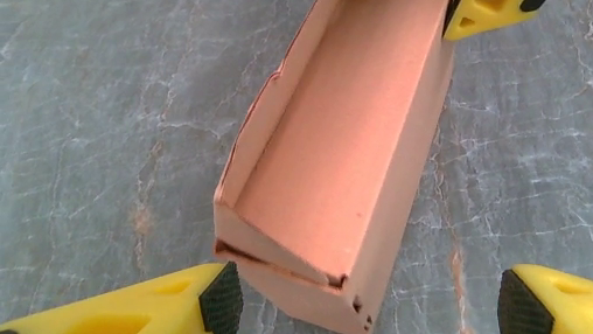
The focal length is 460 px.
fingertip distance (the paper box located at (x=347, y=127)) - 5.4 cm
